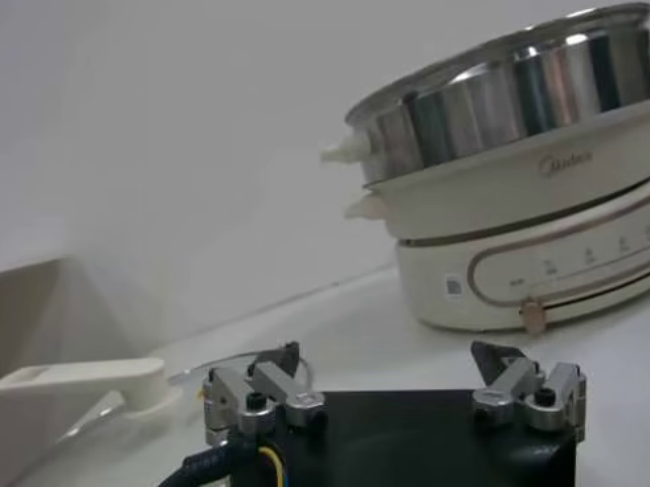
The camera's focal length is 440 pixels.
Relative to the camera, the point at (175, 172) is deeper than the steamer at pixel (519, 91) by 460 mm.
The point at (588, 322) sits 326 mm from the camera.
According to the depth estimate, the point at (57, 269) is 785 mm from the camera.
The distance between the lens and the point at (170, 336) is 805 mm.
